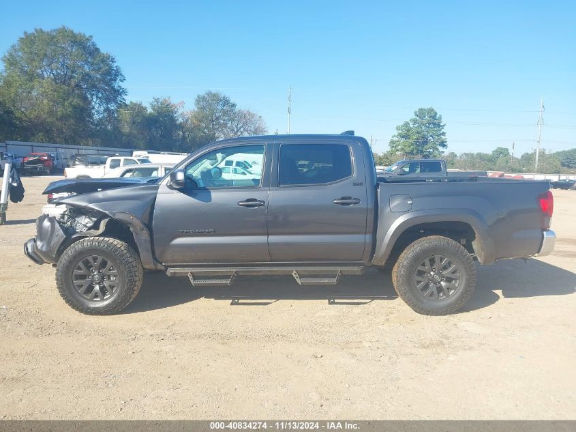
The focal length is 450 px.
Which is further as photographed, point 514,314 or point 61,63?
point 61,63

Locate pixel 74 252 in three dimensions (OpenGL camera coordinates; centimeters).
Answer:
(-234, -40, -493)

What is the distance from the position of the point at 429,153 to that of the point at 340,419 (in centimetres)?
5772

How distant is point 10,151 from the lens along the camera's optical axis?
39781 mm

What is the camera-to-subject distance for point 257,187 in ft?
16.4

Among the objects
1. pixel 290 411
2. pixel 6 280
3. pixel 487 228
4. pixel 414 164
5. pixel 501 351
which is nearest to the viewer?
pixel 290 411

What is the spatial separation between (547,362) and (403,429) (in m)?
1.75

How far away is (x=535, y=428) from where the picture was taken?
9.83 feet

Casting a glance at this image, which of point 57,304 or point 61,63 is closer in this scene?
point 57,304

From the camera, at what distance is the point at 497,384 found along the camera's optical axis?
3.55m

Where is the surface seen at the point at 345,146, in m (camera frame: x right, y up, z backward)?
(0.66, 0.80, -5.15)

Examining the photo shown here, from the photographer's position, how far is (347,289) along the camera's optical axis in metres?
5.90

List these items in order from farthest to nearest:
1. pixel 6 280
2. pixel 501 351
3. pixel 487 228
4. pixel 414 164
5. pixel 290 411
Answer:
pixel 414 164, pixel 6 280, pixel 487 228, pixel 501 351, pixel 290 411

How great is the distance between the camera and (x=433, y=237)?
5039mm

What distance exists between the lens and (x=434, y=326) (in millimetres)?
4715

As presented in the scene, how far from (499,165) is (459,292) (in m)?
67.0

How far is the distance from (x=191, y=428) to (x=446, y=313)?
315 cm

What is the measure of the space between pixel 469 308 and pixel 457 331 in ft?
2.42

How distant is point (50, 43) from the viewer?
52312mm

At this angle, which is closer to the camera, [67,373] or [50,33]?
[67,373]

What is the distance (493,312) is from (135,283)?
13.3 ft

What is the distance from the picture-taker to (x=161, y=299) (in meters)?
5.60

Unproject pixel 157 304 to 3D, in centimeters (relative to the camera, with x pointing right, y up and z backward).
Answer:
(-156, -107, -539)
